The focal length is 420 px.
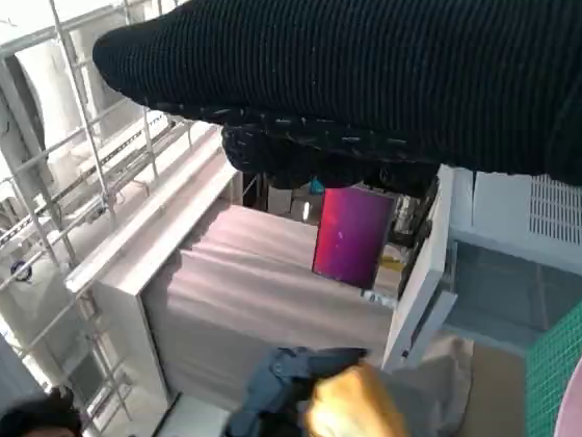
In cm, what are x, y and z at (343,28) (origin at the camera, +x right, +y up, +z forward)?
(0.8, 2.8, 6.3)

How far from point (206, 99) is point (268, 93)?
0.01 meters

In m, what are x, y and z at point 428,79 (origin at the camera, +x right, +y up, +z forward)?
(0.020, 0.020, 0.061)

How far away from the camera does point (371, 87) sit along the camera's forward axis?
6.4 cm

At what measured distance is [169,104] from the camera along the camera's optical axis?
0.08 metres

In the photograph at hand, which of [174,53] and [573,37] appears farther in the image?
[174,53]

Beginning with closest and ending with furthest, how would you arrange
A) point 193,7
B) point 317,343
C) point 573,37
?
point 573,37, point 193,7, point 317,343

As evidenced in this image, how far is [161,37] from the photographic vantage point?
0.243 ft

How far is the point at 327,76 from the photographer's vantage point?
2.56 inches

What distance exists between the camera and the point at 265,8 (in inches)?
2.63

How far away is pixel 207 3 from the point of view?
0.237ft

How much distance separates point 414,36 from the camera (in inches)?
2.36

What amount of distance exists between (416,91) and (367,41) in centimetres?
1.0

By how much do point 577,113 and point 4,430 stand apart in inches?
30.28

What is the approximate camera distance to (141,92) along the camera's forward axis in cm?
7.9
